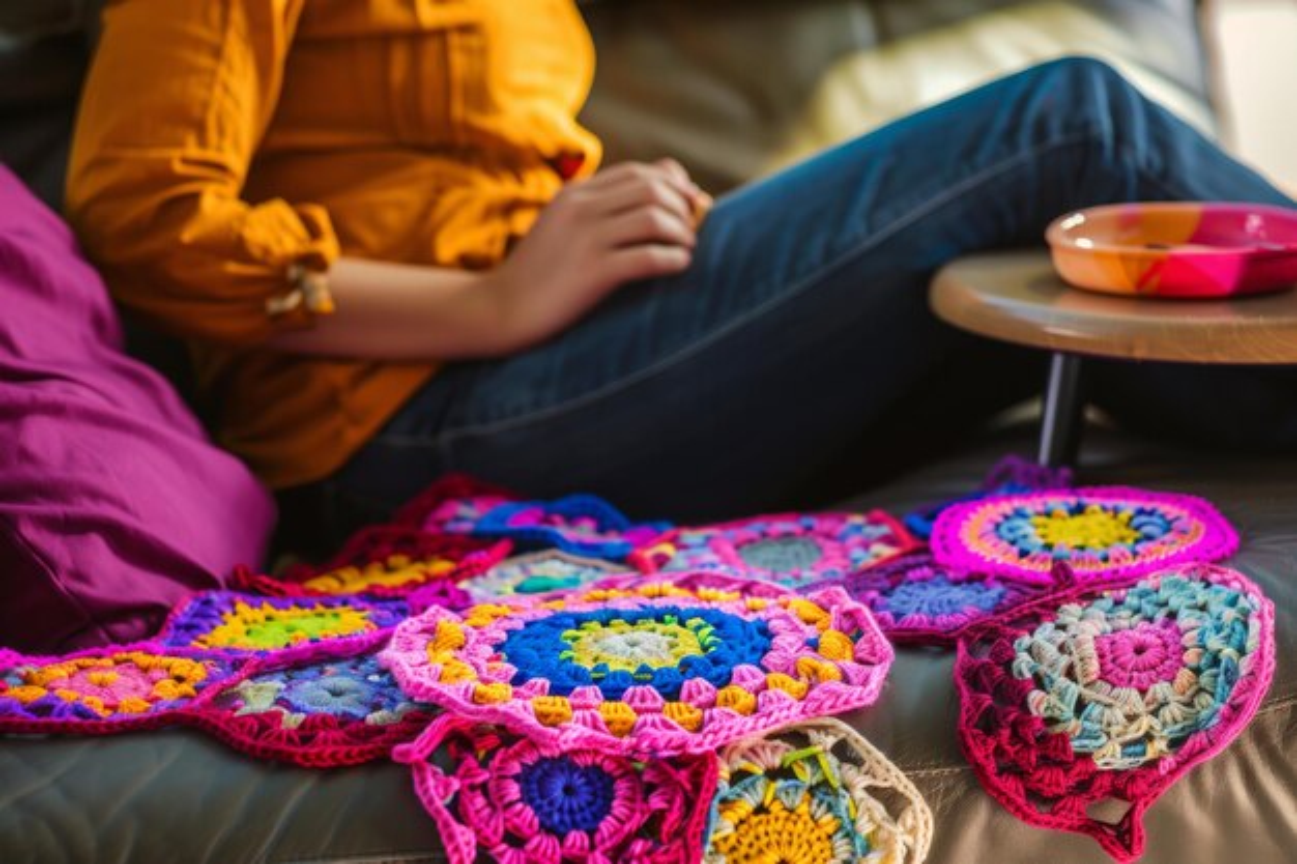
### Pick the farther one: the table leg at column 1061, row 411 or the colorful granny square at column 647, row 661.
The table leg

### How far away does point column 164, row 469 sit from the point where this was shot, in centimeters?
136.7 cm

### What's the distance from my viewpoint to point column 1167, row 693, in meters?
1.171 m

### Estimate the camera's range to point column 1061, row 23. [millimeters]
1923 mm

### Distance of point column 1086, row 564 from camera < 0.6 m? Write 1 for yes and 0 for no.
0

